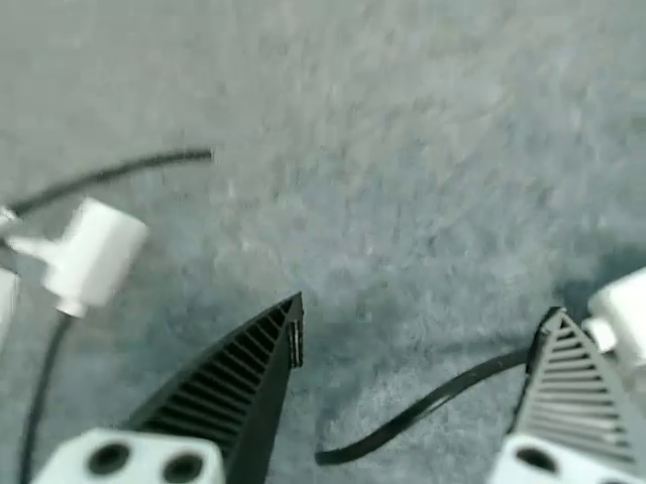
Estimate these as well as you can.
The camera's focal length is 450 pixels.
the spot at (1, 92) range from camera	35 centimetres
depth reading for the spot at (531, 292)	18 centimetres
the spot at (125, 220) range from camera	23 centimetres
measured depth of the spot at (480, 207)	20 centimetres
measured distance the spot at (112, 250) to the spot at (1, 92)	22 centimetres
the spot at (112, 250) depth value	23 centimetres
